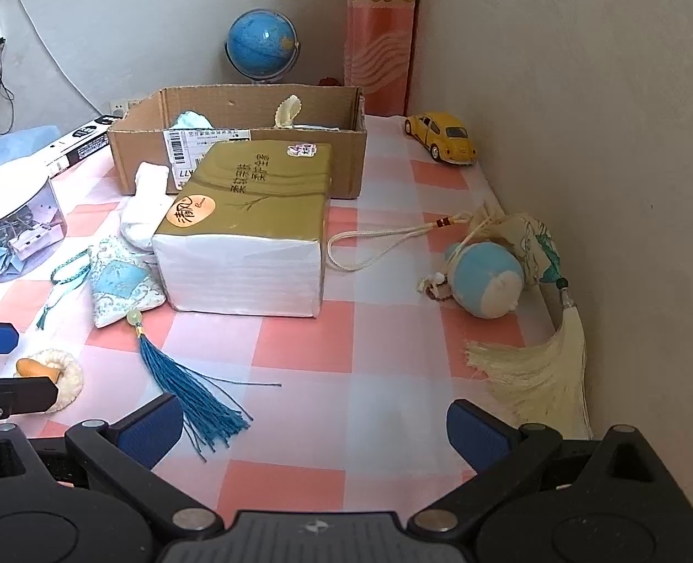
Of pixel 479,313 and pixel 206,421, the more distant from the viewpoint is pixel 479,313.
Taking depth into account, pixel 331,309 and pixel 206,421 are 10.4 cm apart.
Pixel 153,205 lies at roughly 27.7 cm from the camera.
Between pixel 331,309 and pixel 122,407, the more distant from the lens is pixel 331,309.
